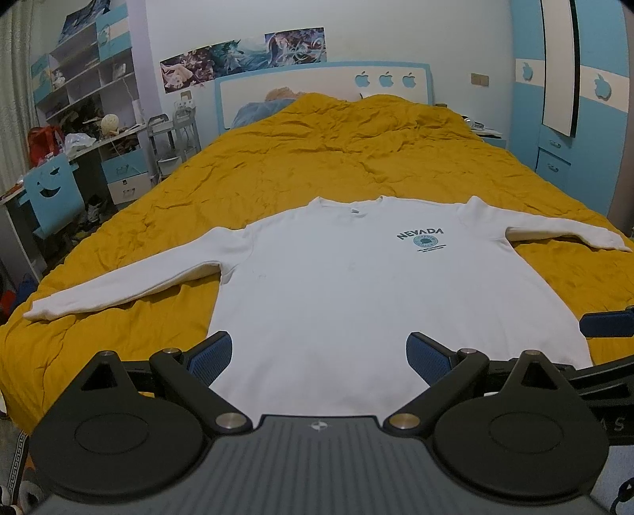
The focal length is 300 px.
further back: the point at column 269, row 157 or the point at column 386, row 67 ... point at column 386, row 67
camera range to the point at column 262, row 34 (cm) ... 165
the point at column 315, row 75 range from camera (cm) ... 181
